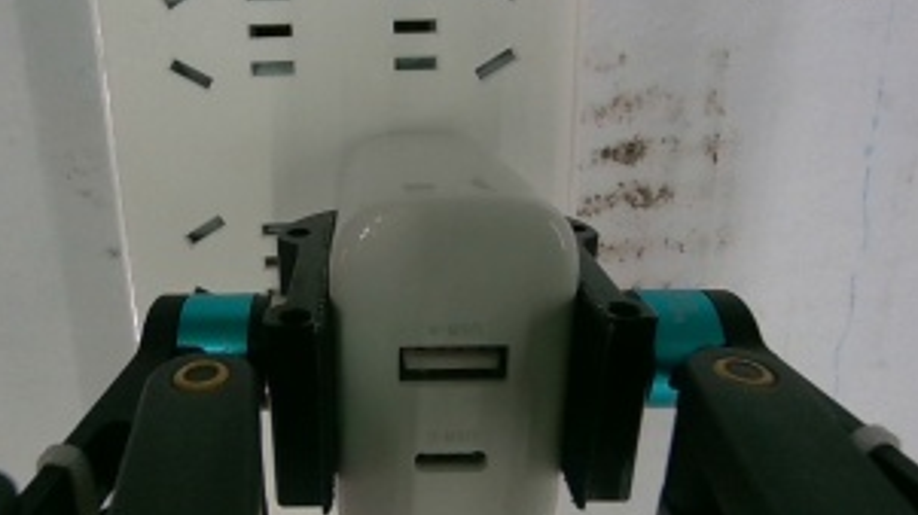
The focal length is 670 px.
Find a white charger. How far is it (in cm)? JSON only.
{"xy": [455, 251], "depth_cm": 7.9}
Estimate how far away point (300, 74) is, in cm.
11.7
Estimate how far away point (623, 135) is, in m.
0.152
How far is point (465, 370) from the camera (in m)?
0.084
